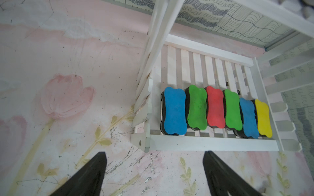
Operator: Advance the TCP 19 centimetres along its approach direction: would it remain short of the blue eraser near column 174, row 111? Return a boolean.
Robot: false
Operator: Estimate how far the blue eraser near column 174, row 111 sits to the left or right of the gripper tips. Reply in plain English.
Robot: That's 3.0 centimetres right.
